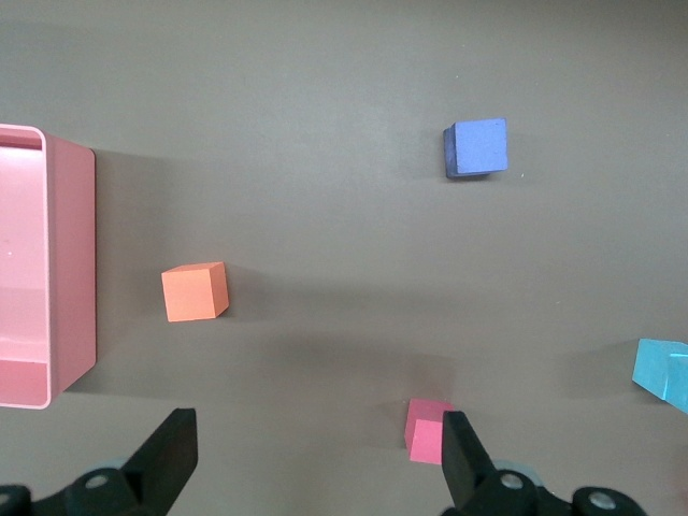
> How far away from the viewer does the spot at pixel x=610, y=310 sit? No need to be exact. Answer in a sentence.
The camera depth at the spot at pixel x=610, y=310 is 57 cm.
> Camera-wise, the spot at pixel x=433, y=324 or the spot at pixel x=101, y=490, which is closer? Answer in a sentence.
Out of the spot at pixel x=433, y=324 and the spot at pixel x=101, y=490, closest to the camera is the spot at pixel x=101, y=490.
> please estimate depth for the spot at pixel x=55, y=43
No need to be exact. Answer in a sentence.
In camera coordinates, the spot at pixel x=55, y=43 has a depth of 53 cm.
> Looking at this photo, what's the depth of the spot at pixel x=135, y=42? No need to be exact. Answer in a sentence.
In camera coordinates, the spot at pixel x=135, y=42 has a depth of 52 cm.
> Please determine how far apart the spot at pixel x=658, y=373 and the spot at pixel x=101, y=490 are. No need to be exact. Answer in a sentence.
The distance of the spot at pixel x=658, y=373 from the spot at pixel x=101, y=490 is about 64 cm.
